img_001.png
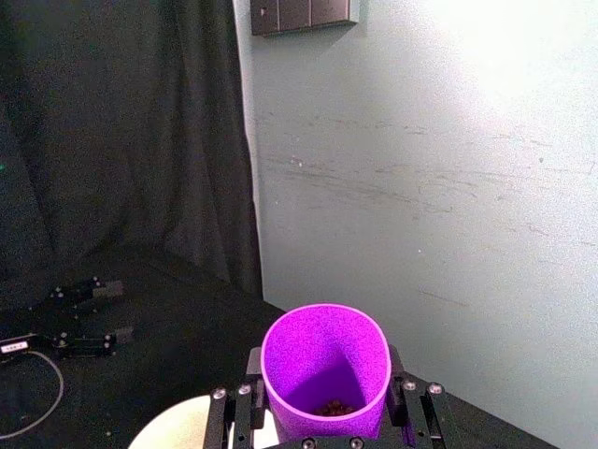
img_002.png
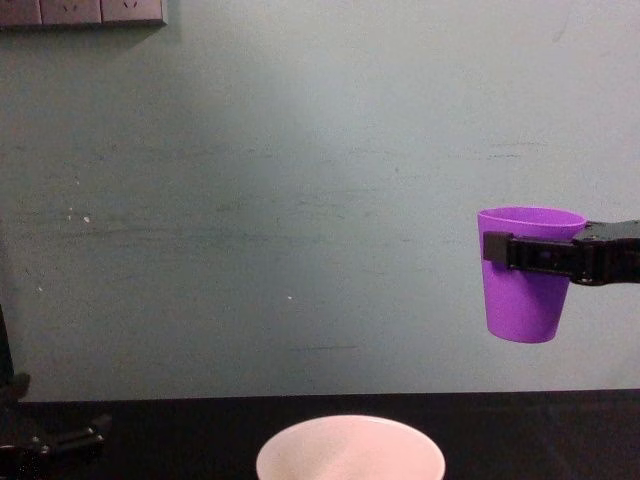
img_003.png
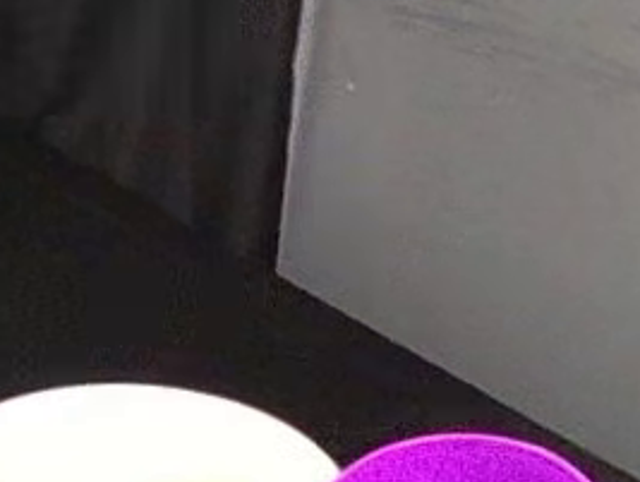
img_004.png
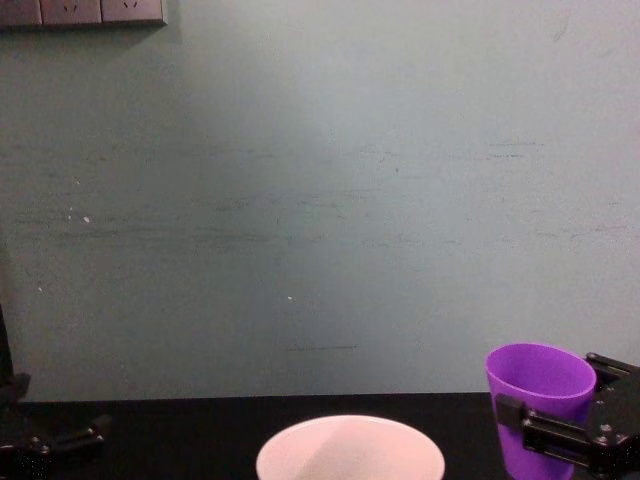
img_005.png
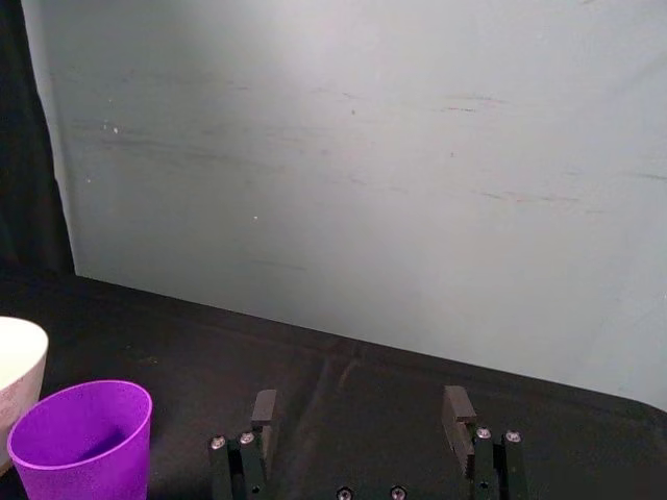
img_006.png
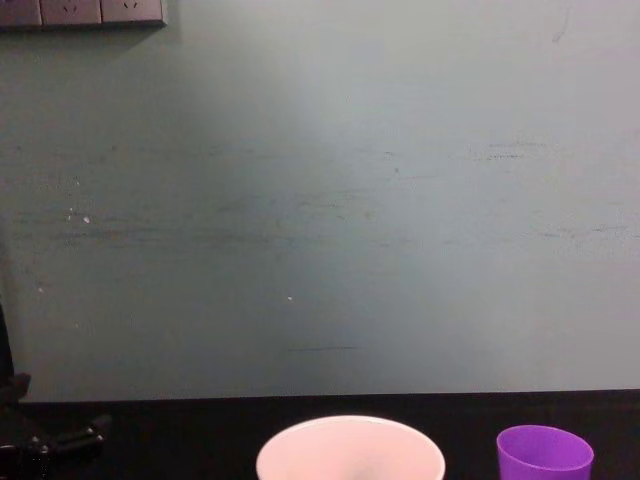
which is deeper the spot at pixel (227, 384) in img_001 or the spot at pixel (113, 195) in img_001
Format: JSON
{"estimate": "spot at pixel (113, 195) in img_001"}
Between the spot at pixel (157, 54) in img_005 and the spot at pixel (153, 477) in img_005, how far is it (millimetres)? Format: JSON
{"estimate_mm": 734}
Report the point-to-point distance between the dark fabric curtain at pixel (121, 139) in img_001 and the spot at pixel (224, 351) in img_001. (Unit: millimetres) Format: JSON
{"estimate_mm": 553}
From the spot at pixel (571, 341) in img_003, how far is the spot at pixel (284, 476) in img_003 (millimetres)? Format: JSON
{"estimate_mm": 548}
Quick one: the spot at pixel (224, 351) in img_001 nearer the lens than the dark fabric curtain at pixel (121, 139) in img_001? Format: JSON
{"estimate": true}
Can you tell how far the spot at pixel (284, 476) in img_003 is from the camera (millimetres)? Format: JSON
{"estimate_mm": 324}
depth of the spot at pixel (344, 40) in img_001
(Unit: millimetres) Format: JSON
{"estimate_mm": 734}
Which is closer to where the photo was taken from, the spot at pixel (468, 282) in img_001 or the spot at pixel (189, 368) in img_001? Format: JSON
{"estimate": "spot at pixel (189, 368) in img_001"}
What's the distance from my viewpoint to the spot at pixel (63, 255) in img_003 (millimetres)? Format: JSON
{"estimate_mm": 626}
